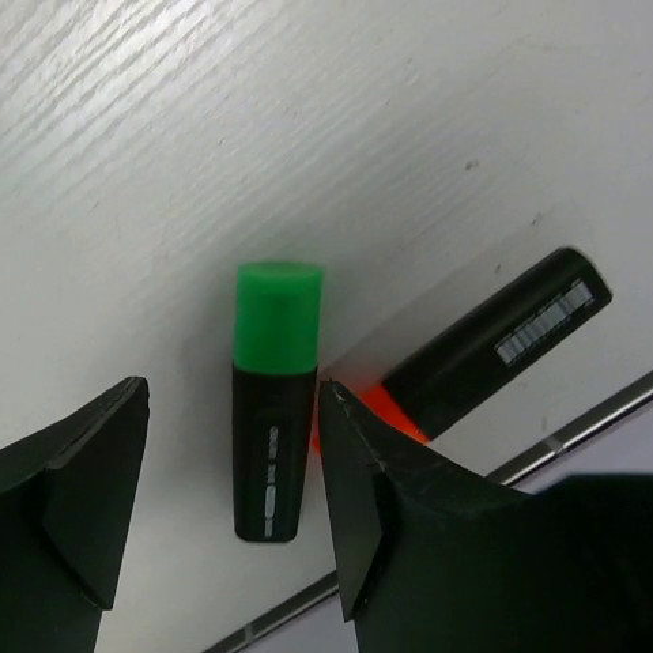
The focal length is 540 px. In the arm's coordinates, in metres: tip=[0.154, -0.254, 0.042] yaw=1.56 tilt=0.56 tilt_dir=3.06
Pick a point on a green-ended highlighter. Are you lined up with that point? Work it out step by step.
Green-ended highlighter: at (276, 293)
Spot straight below the gripper: (230, 362)
Gap right in the image ~ 0.014 m
Gap up in the image ~ 0.024 m
Image right, in the arm's axes = (cos(yaw), sin(yaw)) = (cos(1.56), sin(1.56)) = (0.011, 1.000)
Image up, in the arm's axes = (-sin(yaw), cos(yaw)) = (-1.000, 0.011)
Move = gap right * image right + gap up * image up = 0.014 * (0.011, 1.000) + 0.024 * (-1.000, 0.011) = (-0.024, 0.014) m
Target = tip + move = (0.154, -0.254) + (-0.024, 0.014) = (0.130, -0.240) m
Distance to move = sqrt((-0.024)**2 + 0.014**2) = 0.028 m
Lined up (within 0.02 m)? 0.028 >= 0.02, so no
